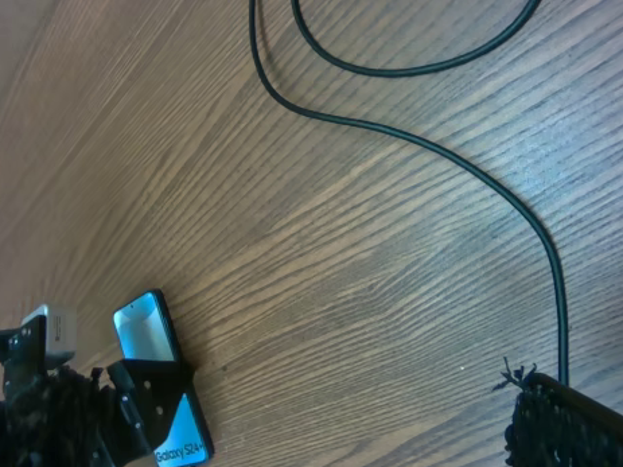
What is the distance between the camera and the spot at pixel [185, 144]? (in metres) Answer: approximately 0.381 metres
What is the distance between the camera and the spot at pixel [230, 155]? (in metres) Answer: approximately 0.353 metres
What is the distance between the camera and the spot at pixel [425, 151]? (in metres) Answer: approximately 0.268 metres
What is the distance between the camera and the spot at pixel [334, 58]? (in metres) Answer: approximately 0.299 metres
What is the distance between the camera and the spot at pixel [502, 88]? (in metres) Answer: approximately 0.243 metres
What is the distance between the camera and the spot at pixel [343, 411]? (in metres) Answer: approximately 0.305 metres
